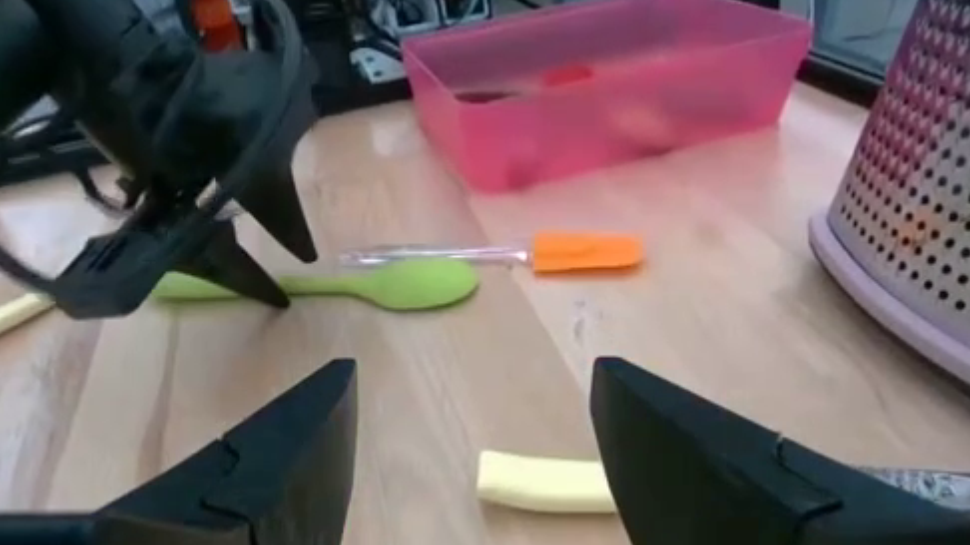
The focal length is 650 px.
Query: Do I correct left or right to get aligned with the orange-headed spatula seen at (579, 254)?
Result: right
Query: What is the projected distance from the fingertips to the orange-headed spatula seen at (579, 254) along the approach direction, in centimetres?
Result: 23.8
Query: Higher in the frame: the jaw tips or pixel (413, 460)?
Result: the jaw tips
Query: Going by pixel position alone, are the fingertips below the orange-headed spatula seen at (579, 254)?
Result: yes
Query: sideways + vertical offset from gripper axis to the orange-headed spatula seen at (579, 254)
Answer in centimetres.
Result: right 8.2 and down 6.0
